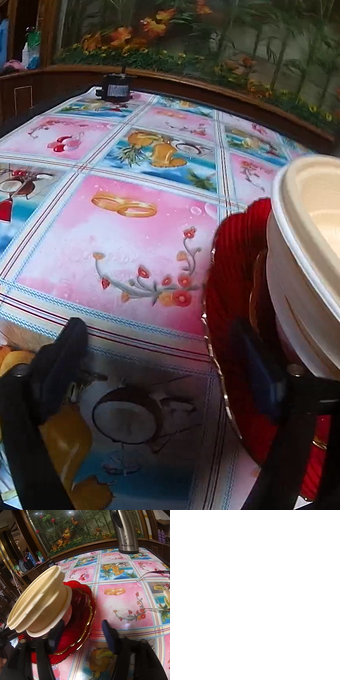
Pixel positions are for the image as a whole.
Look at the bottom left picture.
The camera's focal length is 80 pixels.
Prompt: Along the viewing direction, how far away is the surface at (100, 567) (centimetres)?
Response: It's 31.6 centimetres away.

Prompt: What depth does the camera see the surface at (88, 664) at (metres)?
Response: 0.095 metres.

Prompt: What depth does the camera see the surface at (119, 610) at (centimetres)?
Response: The depth is 15.4 centimetres.

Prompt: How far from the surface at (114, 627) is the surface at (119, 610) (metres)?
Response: I get 0.040 metres.

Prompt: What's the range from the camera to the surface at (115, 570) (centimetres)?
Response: Close to 26.6 centimetres.

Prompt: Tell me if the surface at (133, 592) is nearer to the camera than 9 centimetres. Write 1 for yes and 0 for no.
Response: 0

